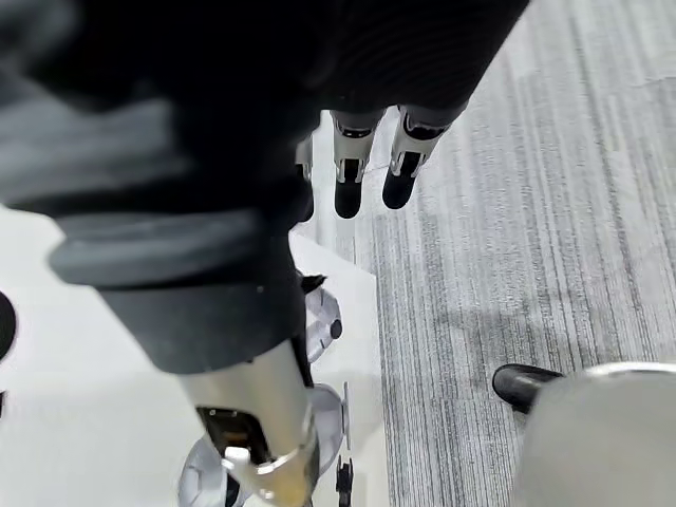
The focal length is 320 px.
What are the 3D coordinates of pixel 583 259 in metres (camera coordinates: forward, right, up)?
(0.479, 0.389, 0.010)

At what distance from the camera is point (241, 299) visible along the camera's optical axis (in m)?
0.066

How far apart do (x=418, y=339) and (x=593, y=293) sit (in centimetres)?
27.1

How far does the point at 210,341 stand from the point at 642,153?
2.121 feet

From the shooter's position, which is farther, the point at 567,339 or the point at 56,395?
the point at 567,339

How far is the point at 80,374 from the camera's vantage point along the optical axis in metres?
0.187

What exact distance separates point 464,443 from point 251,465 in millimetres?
547

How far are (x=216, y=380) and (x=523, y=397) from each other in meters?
0.532

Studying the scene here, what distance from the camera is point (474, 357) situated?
52.8 centimetres

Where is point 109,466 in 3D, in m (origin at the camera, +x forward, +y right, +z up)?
(0.193, -0.134, -0.123)

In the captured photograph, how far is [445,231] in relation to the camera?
23.19 inches

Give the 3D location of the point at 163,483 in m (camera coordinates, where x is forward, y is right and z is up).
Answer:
(0.218, -0.114, -0.151)

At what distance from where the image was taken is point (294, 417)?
8.8 centimetres

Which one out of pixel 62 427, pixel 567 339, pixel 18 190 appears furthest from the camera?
pixel 567 339

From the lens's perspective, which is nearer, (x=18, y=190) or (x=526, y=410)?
(x=18, y=190)

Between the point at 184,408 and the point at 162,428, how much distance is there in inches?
0.77

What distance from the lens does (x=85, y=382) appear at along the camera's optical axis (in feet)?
0.618

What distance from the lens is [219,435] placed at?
82mm

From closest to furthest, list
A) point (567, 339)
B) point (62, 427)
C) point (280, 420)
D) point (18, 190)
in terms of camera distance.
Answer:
point (18, 190) < point (280, 420) < point (62, 427) < point (567, 339)

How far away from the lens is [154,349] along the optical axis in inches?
2.68

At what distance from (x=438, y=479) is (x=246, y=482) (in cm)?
56.5

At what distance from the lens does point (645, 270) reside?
0.440 meters

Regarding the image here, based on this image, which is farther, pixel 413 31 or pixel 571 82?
pixel 571 82
